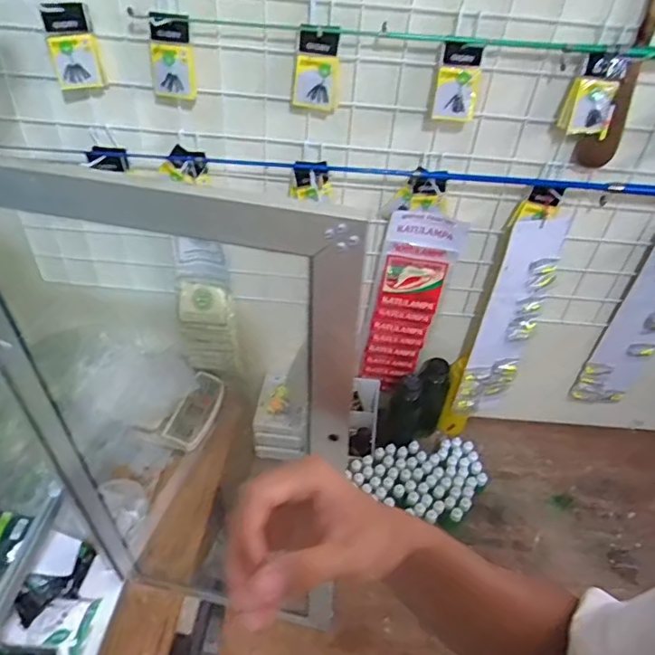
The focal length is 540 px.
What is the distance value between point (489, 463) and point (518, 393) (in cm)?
14.4

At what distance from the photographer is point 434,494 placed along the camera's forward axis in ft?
3.09

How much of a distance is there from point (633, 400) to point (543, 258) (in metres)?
0.43

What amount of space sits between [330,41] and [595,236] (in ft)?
1.56

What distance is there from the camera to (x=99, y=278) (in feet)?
3.01

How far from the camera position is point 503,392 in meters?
1.00

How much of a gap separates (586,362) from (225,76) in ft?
2.52

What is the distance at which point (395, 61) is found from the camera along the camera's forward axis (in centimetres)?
67.5

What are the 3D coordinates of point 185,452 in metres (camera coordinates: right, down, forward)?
(-0.241, 0.212, 0.915)

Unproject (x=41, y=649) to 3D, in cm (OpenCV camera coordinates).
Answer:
(-34.7, 39.0, 65.5)

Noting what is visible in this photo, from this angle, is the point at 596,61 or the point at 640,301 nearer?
the point at 596,61

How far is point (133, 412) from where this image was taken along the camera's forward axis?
2.963ft

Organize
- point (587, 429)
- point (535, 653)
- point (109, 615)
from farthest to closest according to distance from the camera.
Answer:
point (587, 429) > point (109, 615) > point (535, 653)

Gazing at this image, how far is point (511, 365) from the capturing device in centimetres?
95.5

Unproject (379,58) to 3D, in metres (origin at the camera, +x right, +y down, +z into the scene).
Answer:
(0.065, -0.335, 0.671)

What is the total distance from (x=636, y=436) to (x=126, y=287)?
3.393ft

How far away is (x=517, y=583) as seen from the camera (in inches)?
17.13

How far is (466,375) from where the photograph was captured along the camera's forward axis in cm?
96.5

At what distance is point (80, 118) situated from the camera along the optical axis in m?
0.73

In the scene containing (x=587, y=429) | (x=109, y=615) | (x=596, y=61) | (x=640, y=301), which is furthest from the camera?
(x=587, y=429)

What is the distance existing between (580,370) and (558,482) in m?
0.22

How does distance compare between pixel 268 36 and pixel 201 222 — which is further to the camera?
pixel 268 36
